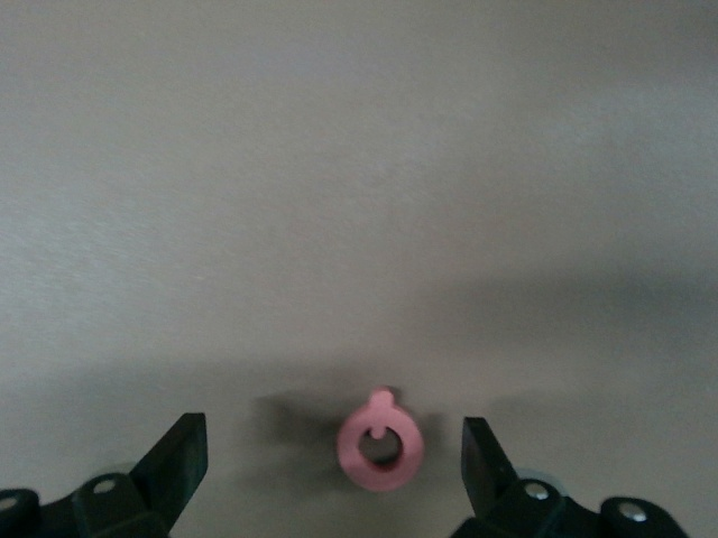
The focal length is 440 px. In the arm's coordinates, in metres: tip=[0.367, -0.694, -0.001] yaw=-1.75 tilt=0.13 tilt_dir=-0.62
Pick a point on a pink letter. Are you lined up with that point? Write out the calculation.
Pink letter: pixel (381, 447)
Where the gripper would land: (335, 437)
Gap right in the picture ≈ 0.018 m
Gap up in the picture ≈ -0.007 m
Picture right, in the arm's axes = (cos(yaw), sin(yaw)) = (cos(-1.75), sin(-1.75)) = (-0.178, -0.984)
Picture up, in the arm's axes = (-sin(yaw), cos(yaw)) = (0.984, -0.178)
Move = gap right · picture right + gap up · picture up = 0.018 · (-0.178, -0.984) + (-0.007) · (0.984, -0.178) = (-0.010, -0.016) m
New position = tip + move = (0.367, -0.694) + (-0.010, -0.016) = (0.357, -0.710) m
Distance to move = √((-0.010)² + (-0.016)²) = 0.019 m
Lined up (within 0.02 m)? 0.019 < 0.02, so yes
